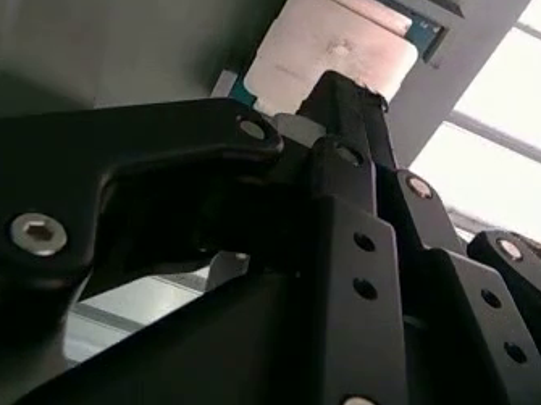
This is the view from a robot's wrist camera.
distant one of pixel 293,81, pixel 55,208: pixel 293,81
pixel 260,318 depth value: 8.3 cm
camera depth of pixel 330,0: 17.7 cm
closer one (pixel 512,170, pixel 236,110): pixel 236,110
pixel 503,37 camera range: 19.3 cm
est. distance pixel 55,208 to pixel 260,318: 2.8 cm
